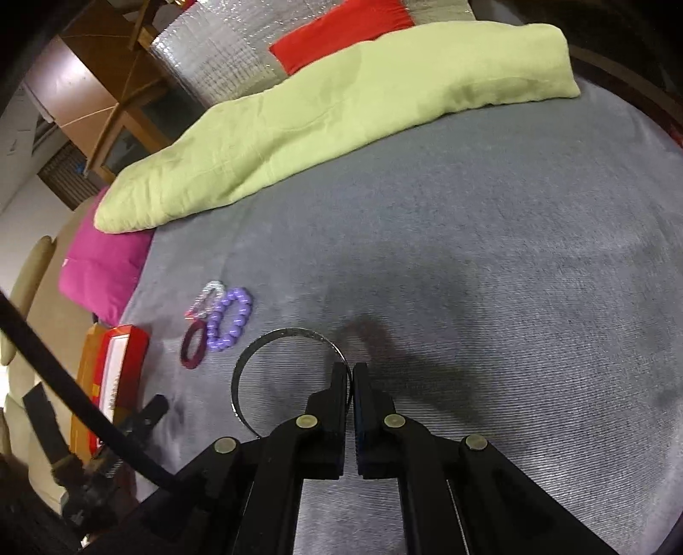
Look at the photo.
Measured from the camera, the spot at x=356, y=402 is 9.1 cm away.
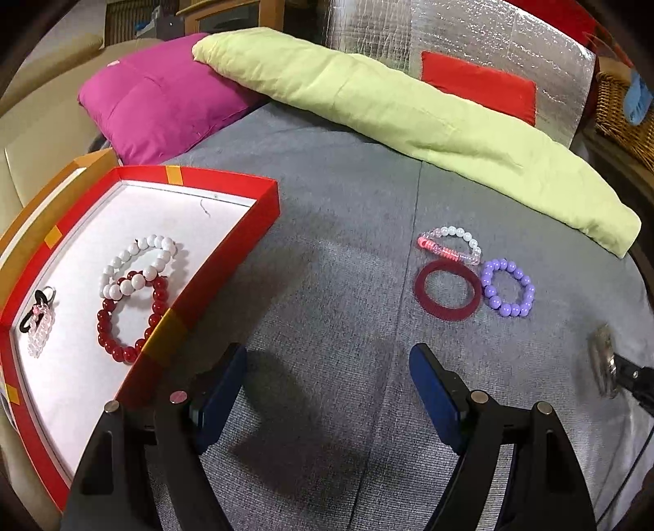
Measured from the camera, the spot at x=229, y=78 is 27.8 cm away.
